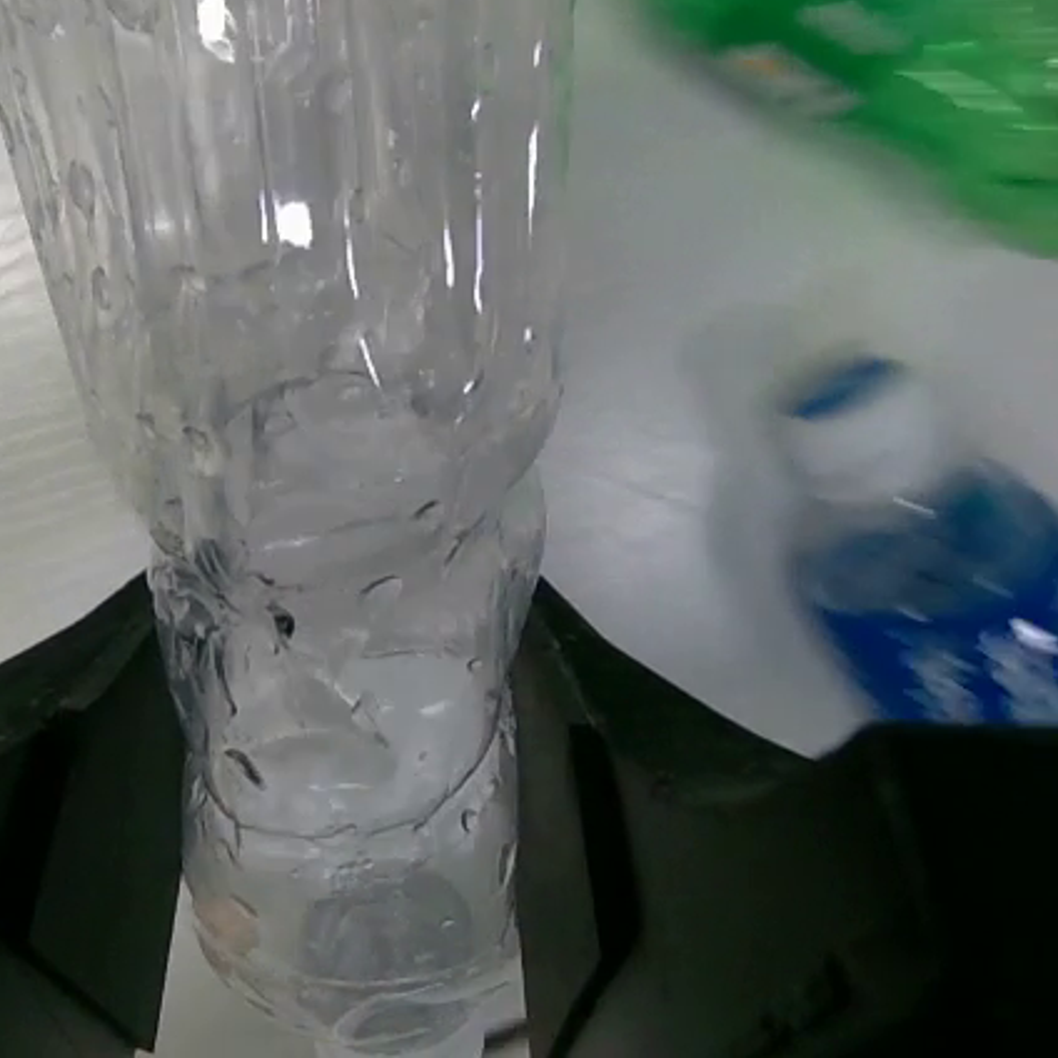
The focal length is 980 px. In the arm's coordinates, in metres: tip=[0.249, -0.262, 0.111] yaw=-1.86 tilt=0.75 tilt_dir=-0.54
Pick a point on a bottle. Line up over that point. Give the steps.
Bottle: at (961, 602)
Where the gripper would land: (354, 577)
Error right in the image ≈ 0.144 m
Error up in the image ≈ -0.022 m
Image right, in the arm's axes = (cos(yaw), sin(yaw)) = (cos(-1.86), sin(-1.86)) = (-0.285, -0.958)
Image up, in the arm's axes = (-sin(yaw), cos(yaw)) = (0.958, -0.285)
Move = error right × image right + error up × image up = 0.144 × (-0.285, -0.958) + (-0.022) × (0.958, -0.285) = (-0.062, -0.132) m
Target = tip + move = (0.249, -0.262) + (-0.062, -0.132) = (0.187, -0.394) m
Distance to move = √((-0.062)² + (-0.132)²) = 0.146 m
Already lined up (within 0.02 m)? 0.146 ≥ 0.02, so no
